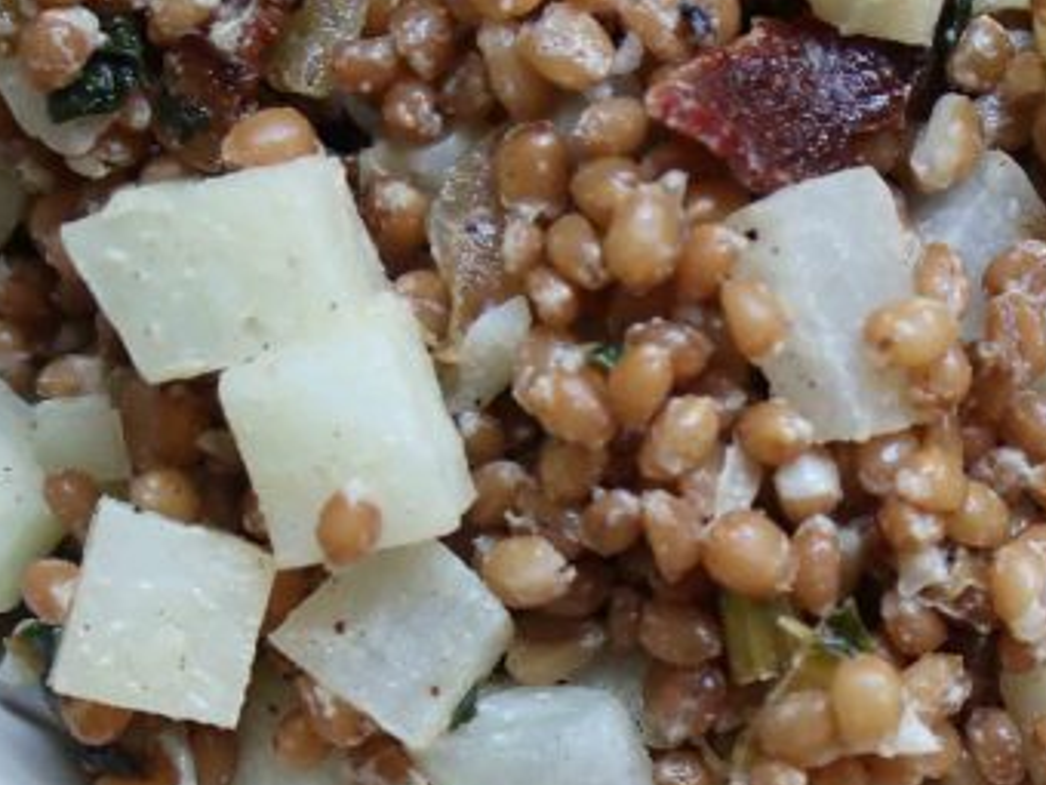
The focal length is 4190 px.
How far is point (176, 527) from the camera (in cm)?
37.3
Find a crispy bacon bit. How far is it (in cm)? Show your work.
Position in the image: (789, 100)
Edge pixels: (653, 115), (912, 87)
Size in pixels = sqrt((912 - 653)^2 + (115 - 87)^2) = 261 px
True size ≈ 2.3 cm
Depth = focal length * true size / size in pixels = 4190 * 2.3 / 261 = 36.9 cm
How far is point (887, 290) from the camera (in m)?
0.372
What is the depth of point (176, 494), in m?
0.377
